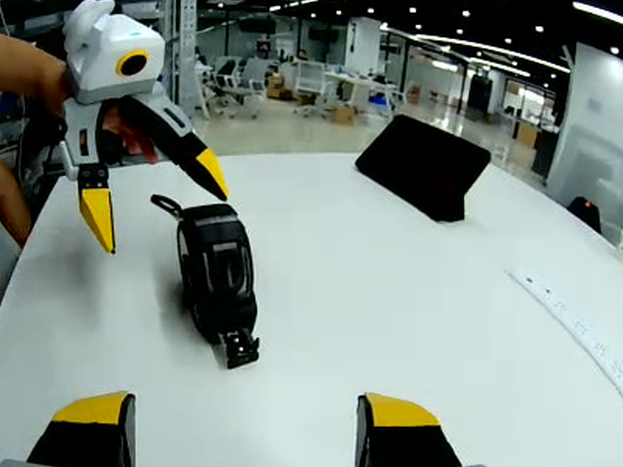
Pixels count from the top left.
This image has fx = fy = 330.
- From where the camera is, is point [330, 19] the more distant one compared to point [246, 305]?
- yes
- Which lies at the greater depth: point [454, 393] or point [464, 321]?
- point [464, 321]
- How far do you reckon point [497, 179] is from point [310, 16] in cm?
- 523.8cm
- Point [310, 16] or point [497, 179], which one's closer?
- point [497, 179]
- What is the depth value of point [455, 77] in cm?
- 484.7cm
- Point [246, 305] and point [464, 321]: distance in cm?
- 21.1cm
